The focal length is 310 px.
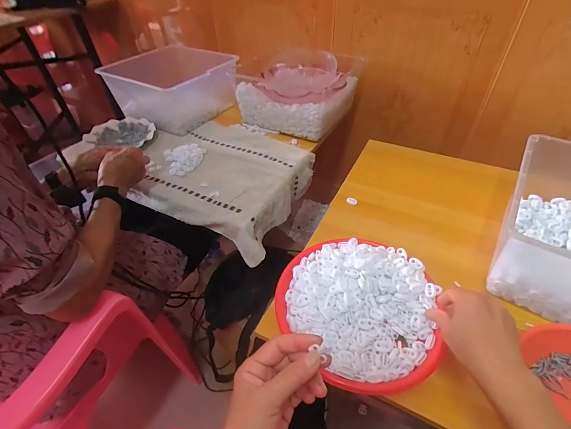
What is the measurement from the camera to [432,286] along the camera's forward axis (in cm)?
45.5

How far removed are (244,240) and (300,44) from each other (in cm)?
66.2

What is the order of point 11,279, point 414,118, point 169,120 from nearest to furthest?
point 11,279
point 169,120
point 414,118

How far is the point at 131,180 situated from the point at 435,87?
0.793 meters

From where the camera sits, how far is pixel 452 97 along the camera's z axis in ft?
2.739

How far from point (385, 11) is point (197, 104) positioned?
532 millimetres

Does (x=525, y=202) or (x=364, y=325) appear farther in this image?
(x=525, y=202)

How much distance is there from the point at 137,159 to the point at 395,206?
525 millimetres

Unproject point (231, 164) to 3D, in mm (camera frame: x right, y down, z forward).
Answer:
(-128, -119, 736)

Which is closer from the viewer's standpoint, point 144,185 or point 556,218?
point 556,218

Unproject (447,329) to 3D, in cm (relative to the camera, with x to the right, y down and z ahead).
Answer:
(19.0, 13.5, 36.4)

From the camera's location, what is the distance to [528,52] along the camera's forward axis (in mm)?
700

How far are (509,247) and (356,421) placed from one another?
596 millimetres

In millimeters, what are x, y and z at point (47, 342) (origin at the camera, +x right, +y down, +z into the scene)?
(-357, 192, 464)

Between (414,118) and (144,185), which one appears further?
(414,118)

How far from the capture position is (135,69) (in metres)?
0.850

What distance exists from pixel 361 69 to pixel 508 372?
83.0 cm

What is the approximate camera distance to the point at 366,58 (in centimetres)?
87.0

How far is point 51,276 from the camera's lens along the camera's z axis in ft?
1.262

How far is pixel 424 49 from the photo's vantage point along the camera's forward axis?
0.798 meters

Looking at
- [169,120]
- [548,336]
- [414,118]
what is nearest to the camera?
[548,336]

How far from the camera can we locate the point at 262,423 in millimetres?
249

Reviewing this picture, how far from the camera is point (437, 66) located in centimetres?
80.5
